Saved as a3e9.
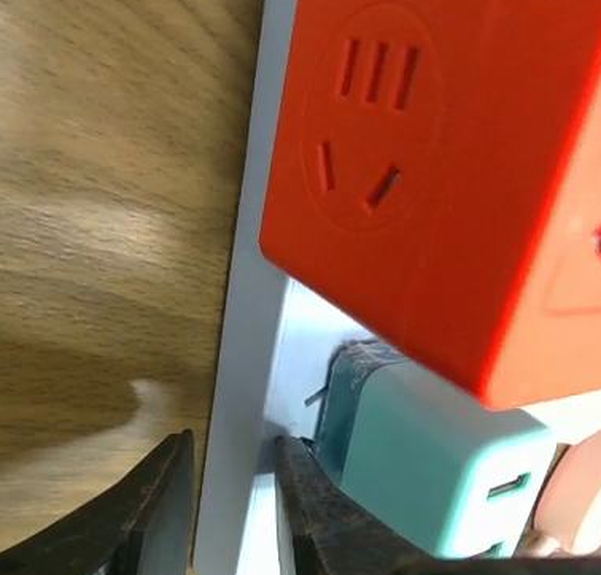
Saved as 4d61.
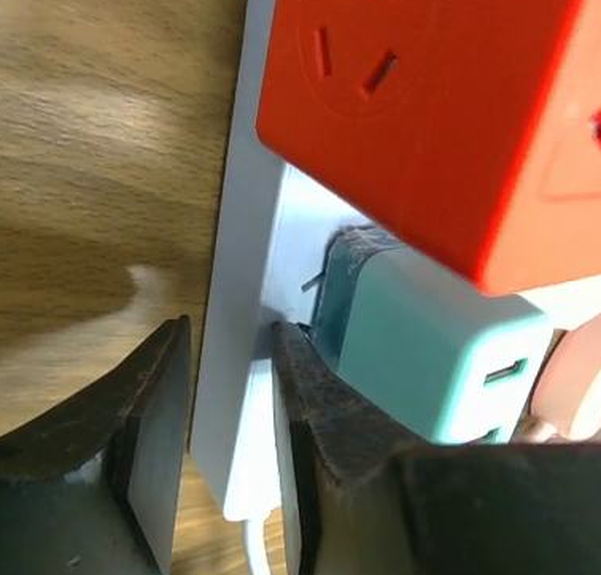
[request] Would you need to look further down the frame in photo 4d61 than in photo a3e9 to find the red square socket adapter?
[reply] no
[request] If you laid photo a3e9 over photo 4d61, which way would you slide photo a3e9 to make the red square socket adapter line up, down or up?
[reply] up
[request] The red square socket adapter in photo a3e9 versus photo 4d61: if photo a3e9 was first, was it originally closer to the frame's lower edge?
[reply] yes
